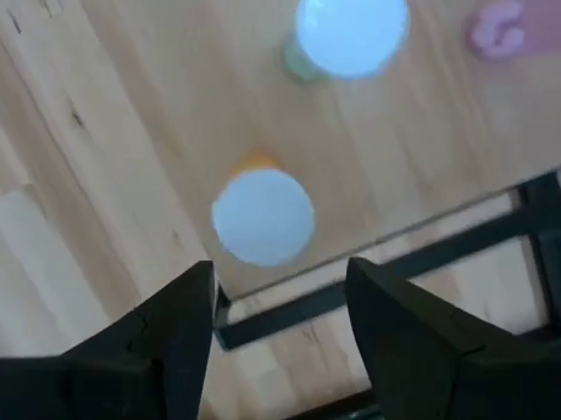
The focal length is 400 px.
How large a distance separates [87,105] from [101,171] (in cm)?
5.0

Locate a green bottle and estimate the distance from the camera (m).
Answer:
(349,32), 0.092 m

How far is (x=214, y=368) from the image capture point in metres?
0.356

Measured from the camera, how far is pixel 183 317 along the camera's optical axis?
0.073 metres

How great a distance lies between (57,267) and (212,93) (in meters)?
0.249

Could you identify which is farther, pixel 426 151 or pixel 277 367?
pixel 277 367

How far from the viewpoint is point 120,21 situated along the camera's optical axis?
13.6 cm

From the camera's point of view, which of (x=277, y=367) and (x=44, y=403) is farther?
(x=277, y=367)

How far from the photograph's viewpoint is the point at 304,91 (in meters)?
0.150

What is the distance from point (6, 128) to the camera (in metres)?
0.278

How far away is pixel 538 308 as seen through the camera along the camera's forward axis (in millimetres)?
367

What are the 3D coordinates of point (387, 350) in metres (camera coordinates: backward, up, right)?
(-0.082, -0.029, 0.021)

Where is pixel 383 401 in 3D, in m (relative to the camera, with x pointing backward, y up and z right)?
(-0.086, -0.041, 0.022)

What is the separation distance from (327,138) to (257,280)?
0.067 metres

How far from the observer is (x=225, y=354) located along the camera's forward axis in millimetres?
353

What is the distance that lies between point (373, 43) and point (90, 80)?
249 mm

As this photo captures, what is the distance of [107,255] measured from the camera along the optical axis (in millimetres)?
315
